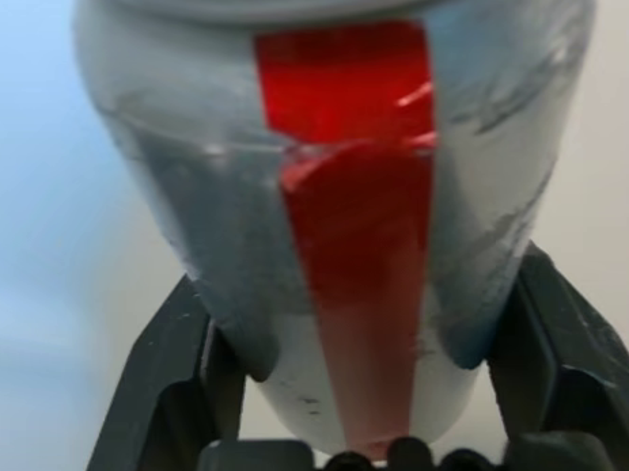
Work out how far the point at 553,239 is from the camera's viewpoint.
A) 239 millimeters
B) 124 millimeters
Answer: A) 239 millimeters
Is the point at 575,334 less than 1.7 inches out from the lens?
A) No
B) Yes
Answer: A) No
